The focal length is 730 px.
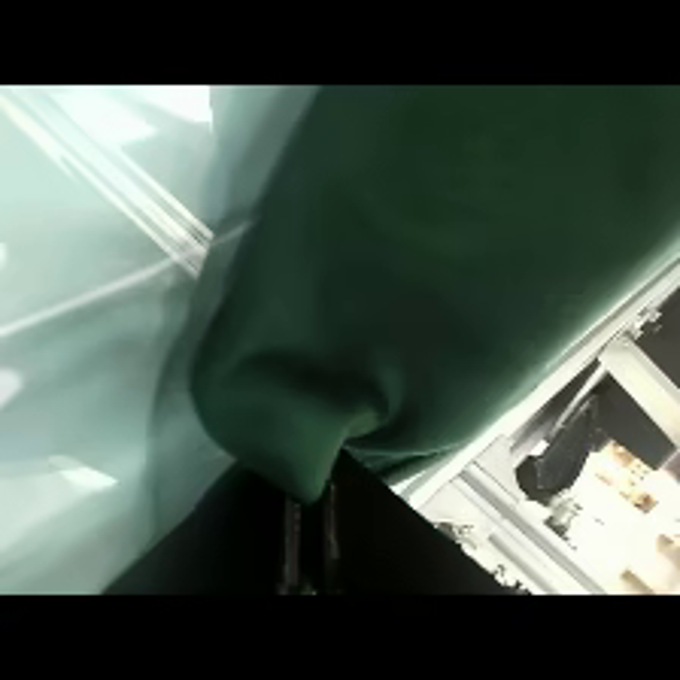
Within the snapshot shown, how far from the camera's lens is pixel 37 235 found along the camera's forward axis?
0.269ft

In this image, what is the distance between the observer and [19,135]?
0.236 feet

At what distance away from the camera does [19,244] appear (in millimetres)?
81
